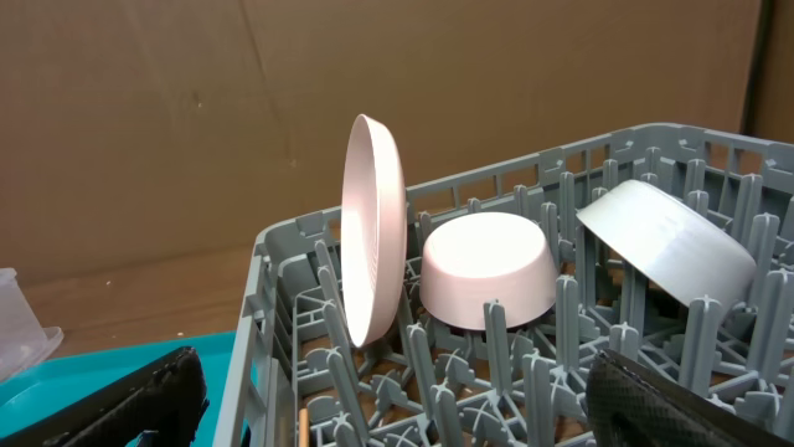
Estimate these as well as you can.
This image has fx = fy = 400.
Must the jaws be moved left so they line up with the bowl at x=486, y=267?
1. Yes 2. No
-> 2
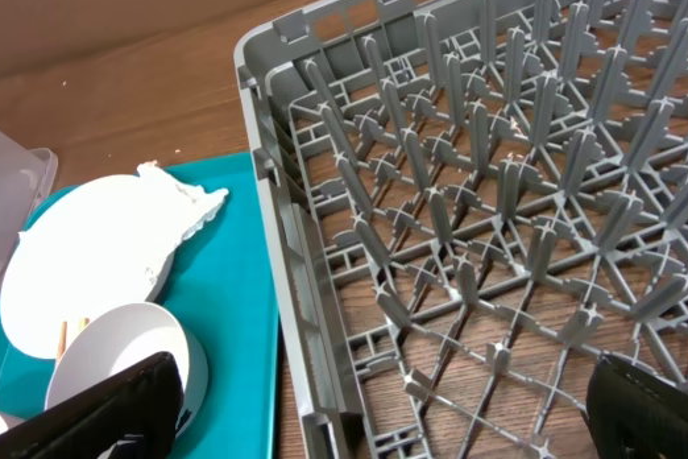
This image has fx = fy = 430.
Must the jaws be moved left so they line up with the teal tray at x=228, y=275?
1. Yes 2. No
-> 1
